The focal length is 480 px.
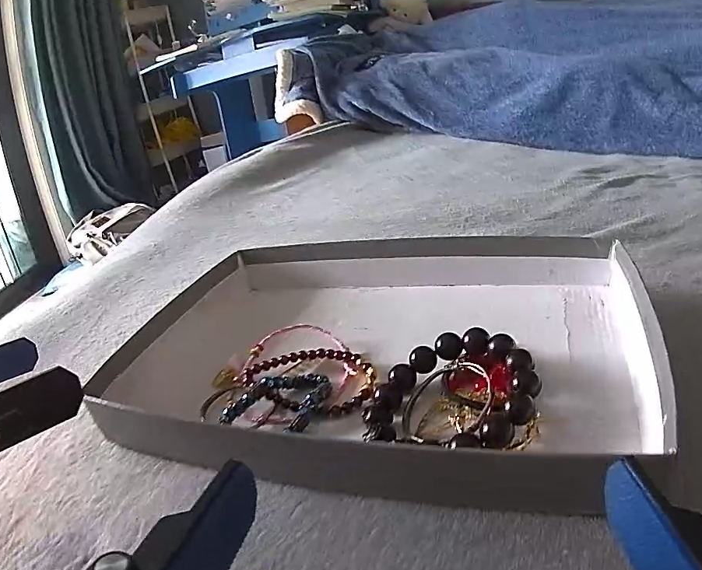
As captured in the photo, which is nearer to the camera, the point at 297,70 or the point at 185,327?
the point at 185,327

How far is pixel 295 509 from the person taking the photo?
7.35 inches

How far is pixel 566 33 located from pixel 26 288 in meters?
2.186

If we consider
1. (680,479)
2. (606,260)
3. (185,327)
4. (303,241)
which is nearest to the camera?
(680,479)

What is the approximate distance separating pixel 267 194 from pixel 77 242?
1265mm

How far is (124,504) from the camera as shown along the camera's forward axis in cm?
20.4

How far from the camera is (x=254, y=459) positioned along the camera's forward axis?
0.195 meters

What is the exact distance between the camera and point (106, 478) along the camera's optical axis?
22.4 cm

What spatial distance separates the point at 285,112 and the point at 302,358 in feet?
2.904

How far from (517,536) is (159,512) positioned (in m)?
0.161

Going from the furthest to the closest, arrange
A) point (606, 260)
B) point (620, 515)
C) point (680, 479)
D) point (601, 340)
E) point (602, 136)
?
point (602, 136) → point (606, 260) → point (601, 340) → point (680, 479) → point (620, 515)

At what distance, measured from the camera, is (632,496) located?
0.274 ft

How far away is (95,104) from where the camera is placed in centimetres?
173.3

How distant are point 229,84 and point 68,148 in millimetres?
715

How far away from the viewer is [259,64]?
146.4 cm

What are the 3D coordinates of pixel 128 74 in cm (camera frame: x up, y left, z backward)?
(97.9, 105.0, -188.6)

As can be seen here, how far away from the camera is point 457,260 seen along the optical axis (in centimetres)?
32.4

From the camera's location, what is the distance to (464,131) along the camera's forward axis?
2.952ft

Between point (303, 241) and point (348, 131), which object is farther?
point (348, 131)

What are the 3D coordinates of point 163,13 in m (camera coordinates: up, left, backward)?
(1.323, 0.953, -1.932)

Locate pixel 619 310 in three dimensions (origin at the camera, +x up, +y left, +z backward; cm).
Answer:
(-1.3, -15.9, -25.4)

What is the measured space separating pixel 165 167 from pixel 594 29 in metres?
1.872
